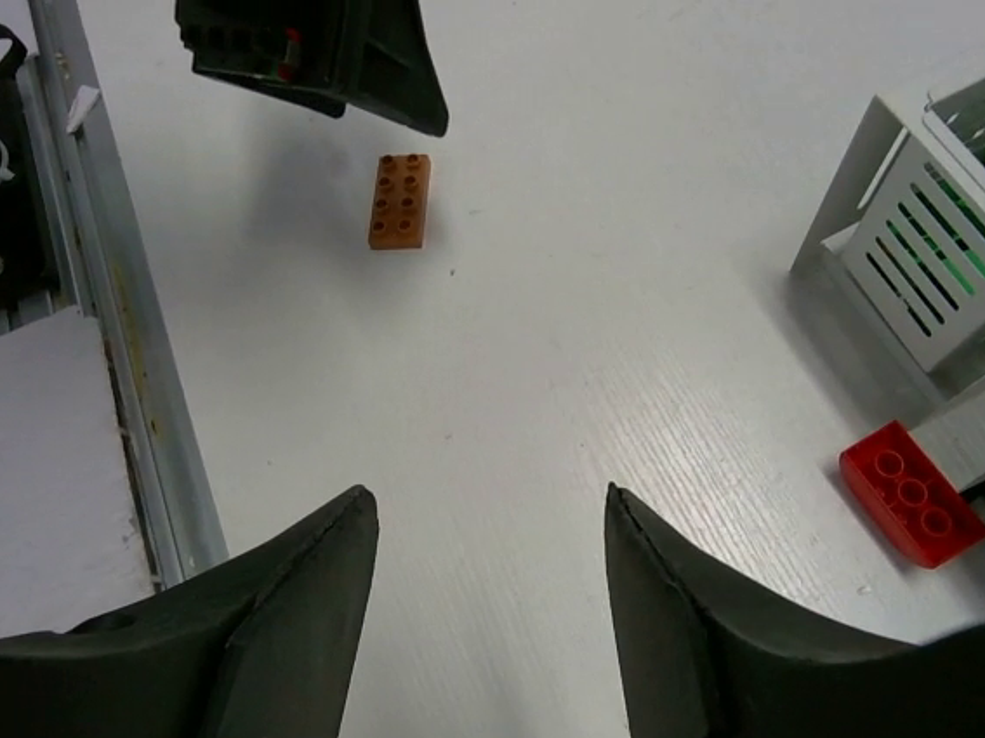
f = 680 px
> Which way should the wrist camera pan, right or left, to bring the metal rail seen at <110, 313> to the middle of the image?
left
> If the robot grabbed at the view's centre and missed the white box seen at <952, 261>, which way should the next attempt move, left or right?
right
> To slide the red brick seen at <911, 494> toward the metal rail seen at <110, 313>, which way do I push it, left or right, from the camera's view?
left
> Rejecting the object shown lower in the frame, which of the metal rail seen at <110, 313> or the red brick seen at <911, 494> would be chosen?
the metal rail
